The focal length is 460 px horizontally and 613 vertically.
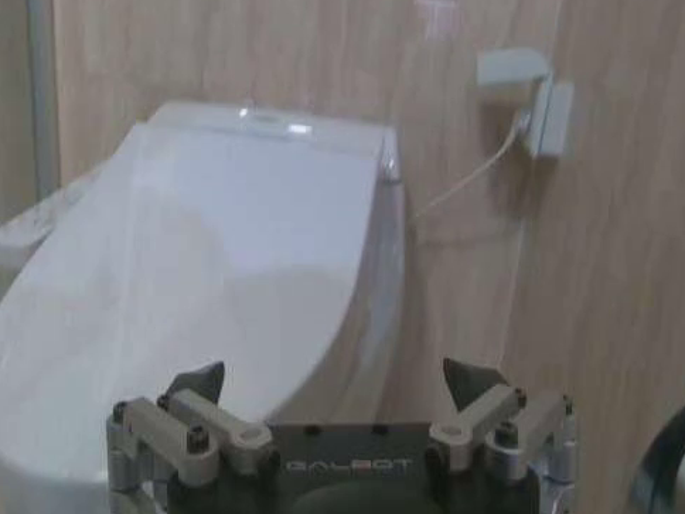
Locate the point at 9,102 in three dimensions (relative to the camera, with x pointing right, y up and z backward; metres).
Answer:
(-0.721, 0.250, -0.942)

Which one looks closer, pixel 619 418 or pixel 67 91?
pixel 619 418

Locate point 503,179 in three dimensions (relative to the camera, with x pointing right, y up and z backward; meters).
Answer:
(0.296, 0.108, -0.864)

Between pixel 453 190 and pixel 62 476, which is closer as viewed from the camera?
pixel 62 476

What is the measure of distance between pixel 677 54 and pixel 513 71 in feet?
1.031

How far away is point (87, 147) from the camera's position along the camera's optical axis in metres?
0.987

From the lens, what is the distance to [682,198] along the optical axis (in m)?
0.438

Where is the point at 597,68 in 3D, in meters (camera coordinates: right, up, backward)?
(0.360, 0.200, -0.659)

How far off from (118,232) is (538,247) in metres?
0.664

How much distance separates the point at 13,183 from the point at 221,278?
79.9 cm

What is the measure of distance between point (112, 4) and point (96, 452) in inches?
33.57

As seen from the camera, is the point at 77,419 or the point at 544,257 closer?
the point at 77,419

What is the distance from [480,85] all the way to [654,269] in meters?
0.408

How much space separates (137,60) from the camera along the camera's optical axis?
94.8 cm

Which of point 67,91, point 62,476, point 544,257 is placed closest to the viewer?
point 62,476

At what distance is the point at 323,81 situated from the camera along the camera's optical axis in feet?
2.980

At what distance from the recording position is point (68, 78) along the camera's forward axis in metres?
0.970

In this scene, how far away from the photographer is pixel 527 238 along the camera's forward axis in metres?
0.866

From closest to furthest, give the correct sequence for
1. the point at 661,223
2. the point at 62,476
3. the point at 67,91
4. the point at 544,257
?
1. the point at 62,476
2. the point at 661,223
3. the point at 544,257
4. the point at 67,91

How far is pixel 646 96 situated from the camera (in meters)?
0.525

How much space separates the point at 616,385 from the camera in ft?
1.688

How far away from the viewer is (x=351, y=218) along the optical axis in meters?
0.560

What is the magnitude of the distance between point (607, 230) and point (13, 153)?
3.730 ft
